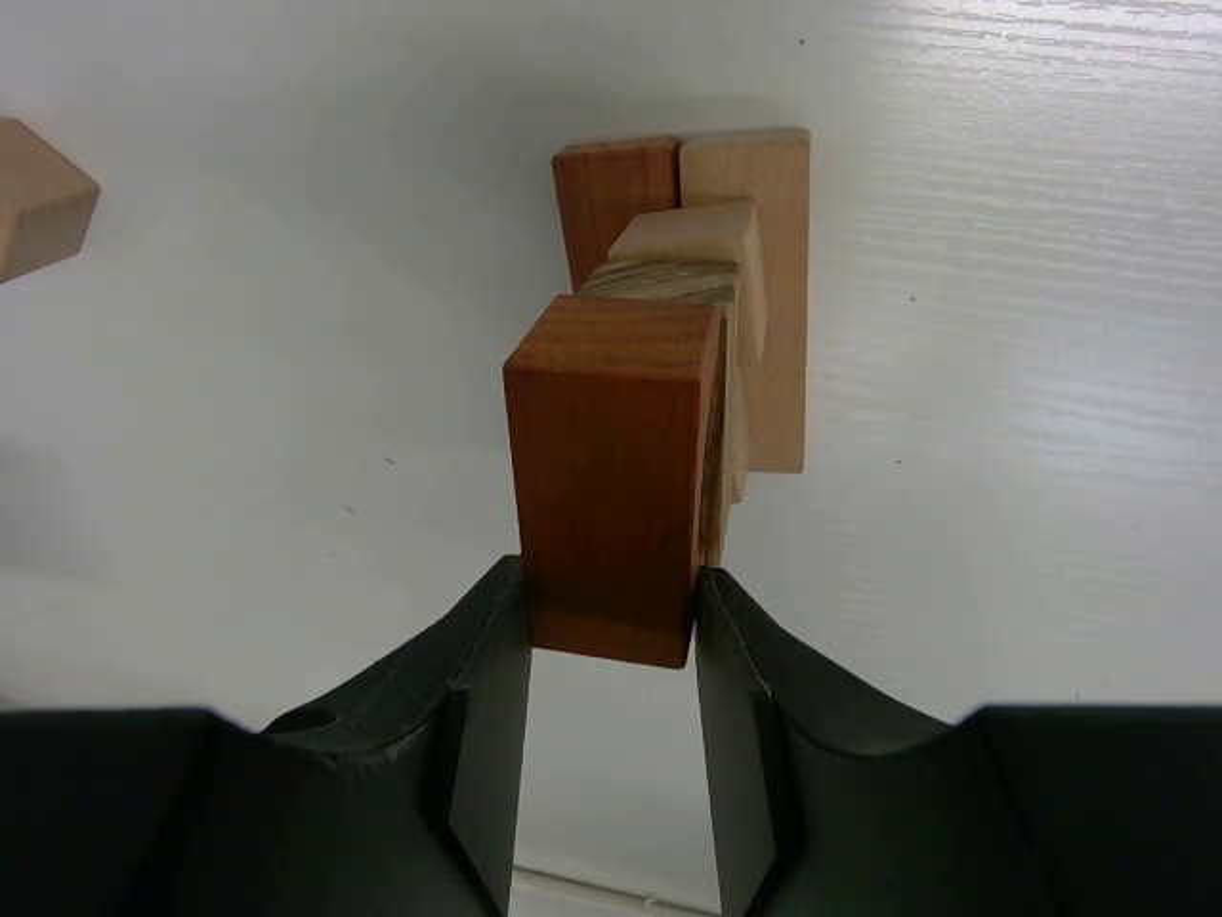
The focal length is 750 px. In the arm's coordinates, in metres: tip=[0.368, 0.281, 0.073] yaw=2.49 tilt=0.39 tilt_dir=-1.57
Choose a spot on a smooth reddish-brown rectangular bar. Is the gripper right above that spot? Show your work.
Smooth reddish-brown rectangular bar: at (611, 470)
Going straight down, the gripper lands at: (610, 576)
Error right in the image ≈ 0.004 m
Error up in the image ≈ 0.034 m
Image right, in the arm's axes = (cos(yaw), sin(yaw)) = (cos(2.49), sin(2.49)) = (-0.795, 0.606)
Image up, in the arm's axes = (-sin(yaw), cos(yaw)) = (-0.606, -0.795)
Move = error right × image right + error up × image up = 0.004 × (-0.795, 0.606) + 0.034 × (-0.606, -0.795) = (-0.024, -0.025) m
Target = tip + move = (0.368, 0.281) + (-0.024, -0.025) = (0.344, 0.256) m
Distance to move = √((-0.024)² + (-0.025)²) = 0.035 m
Lined up (within 0.02 m)? 0.035 ≥ 0.02, so no
